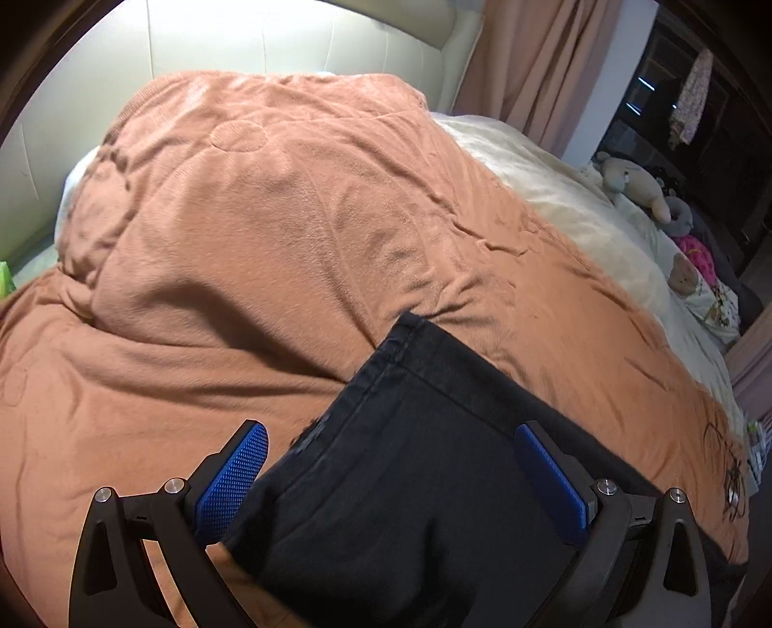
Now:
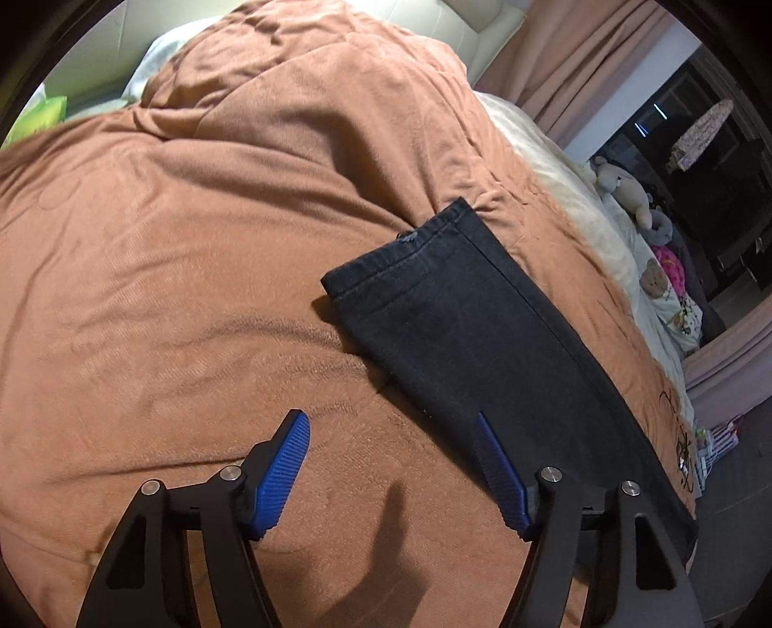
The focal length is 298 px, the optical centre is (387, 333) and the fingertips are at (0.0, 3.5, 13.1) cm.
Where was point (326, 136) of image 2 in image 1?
[196, 311]
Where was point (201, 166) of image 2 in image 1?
[100, 370]
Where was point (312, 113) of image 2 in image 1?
[166, 289]
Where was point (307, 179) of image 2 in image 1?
[191, 372]
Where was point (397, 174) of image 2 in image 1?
[299, 327]
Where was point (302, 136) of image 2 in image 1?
[169, 319]
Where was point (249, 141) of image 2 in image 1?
[127, 335]
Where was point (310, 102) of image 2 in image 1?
[159, 275]
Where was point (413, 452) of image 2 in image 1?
out of view
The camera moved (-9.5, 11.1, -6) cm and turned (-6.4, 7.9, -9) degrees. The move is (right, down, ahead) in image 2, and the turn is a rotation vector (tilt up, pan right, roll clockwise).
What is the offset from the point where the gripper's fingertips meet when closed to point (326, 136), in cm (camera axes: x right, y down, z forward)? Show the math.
Match in image 1: (196, 311)
Lens distortion: too large to triangulate
Depth by eye ≈ 20.7 cm
Right of the camera ≈ -5.1 cm
Down from the camera ≈ -16.5 cm
Offset = (right, down, depth) − fingertips = (-5.1, -16.5, 20.7) − (0.0, 3.5, 13.1) = (-5.1, -20.0, 7.6) cm
If I closed now, would that point be between the fingertips? no
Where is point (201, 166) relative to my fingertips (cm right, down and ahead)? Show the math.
Match in image 1: (100, 370)
Lens distortion: too large to triangulate
Depth by eye ≈ 17.6 cm
Right of the camera ≈ -15.0 cm
Down from the camera ≈ -13.4 cm
Offset = (right, down, depth) − fingertips = (-15.0, -13.4, 17.6) − (0.0, 3.5, 13.1) = (-15.0, -16.9, 4.5) cm
If I closed now, would that point be between the fingertips? no
